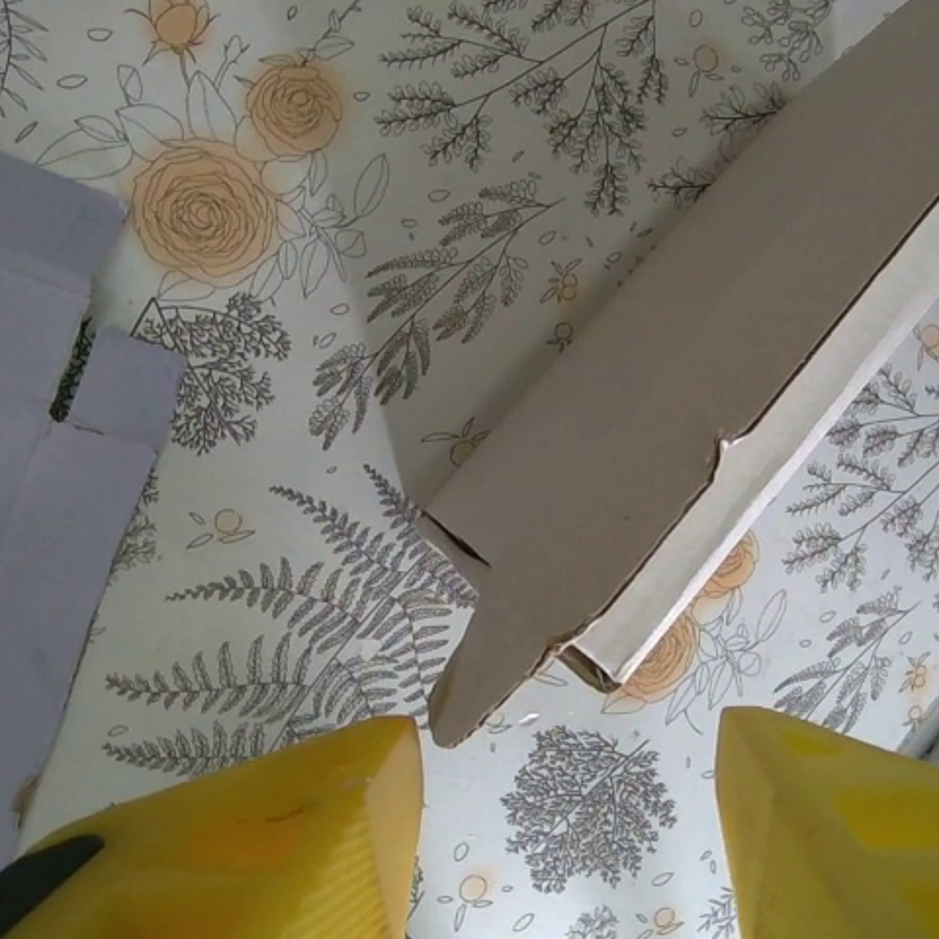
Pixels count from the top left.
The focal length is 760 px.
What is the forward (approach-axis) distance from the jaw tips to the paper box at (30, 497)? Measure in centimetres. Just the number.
11.6
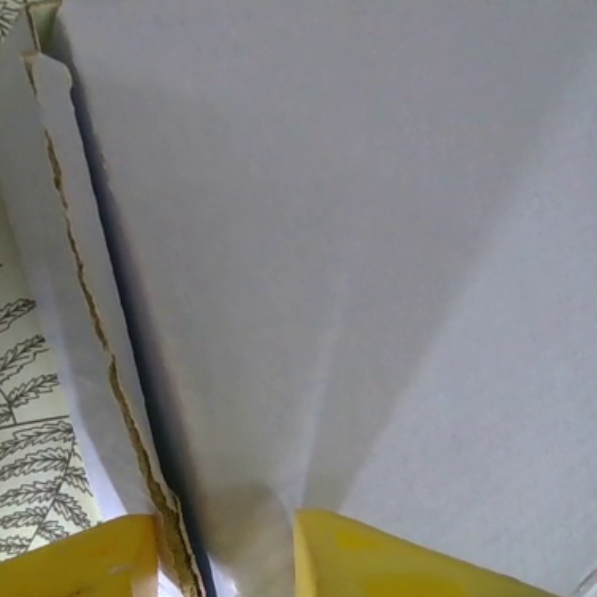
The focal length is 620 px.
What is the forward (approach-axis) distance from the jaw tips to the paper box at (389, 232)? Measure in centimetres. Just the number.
3.5
